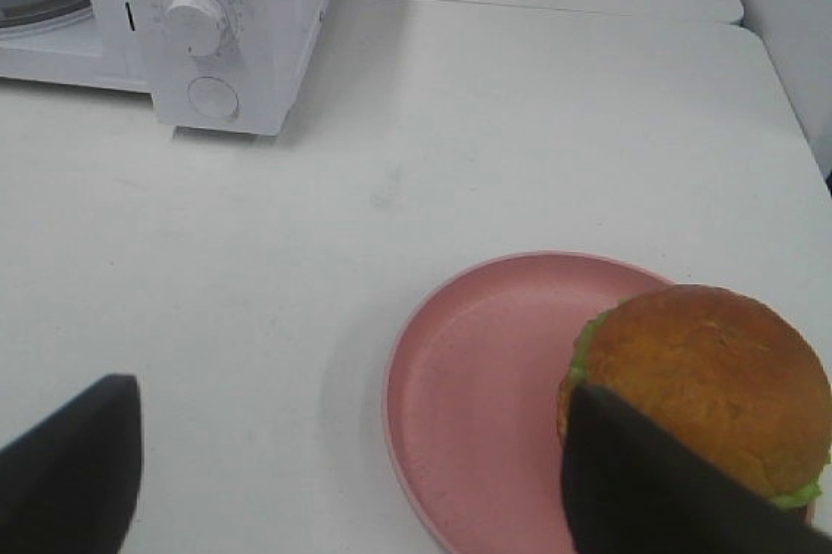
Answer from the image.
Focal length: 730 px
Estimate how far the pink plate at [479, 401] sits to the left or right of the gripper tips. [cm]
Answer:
Right 6.7 centimeters
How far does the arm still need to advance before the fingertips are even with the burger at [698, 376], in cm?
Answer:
15.7 centimeters
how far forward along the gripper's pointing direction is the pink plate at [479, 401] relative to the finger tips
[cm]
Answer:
23.1 centimeters
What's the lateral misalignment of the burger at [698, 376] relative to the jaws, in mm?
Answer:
Right 140 millimeters
